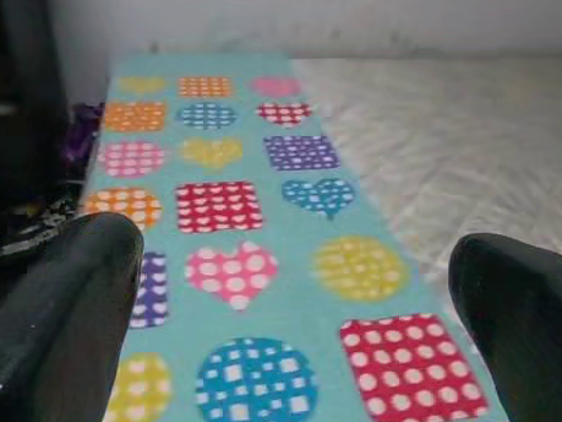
Which has the larger depth value, the spot at (x=181, y=190) or the spot at (x=42, y=331)?
(A) the spot at (x=42, y=331)
(B) the spot at (x=181, y=190)
B
Measure how far the spot at (x=538, y=301) and the spot at (x=181, y=190) are from each other.
(A) 78.3 centimeters
(B) 139.4 centimeters
A
Seen from the camera, which is farther off, the spot at (x=254, y=195) or the spot at (x=538, y=301)?
(A) the spot at (x=538, y=301)
(B) the spot at (x=254, y=195)
B
what's the real distance the spot at (x=254, y=195) to the spot at (x=194, y=167)
(A) 13.7 centimeters
(B) 6.0 centimeters
(C) 9.1 centimeters
(D) 4.0 centimeters
A
Please compare the spot at (x=194, y=167) and the spot at (x=549, y=331) and say which is nearer to the camera.
(A) the spot at (x=549, y=331)
(B) the spot at (x=194, y=167)
A
Roughly how far is the spot at (x=112, y=295) from the spot at (x=549, y=331) in the actual scene?
(A) 3.9 centimeters
(B) 6.7 centimeters
B
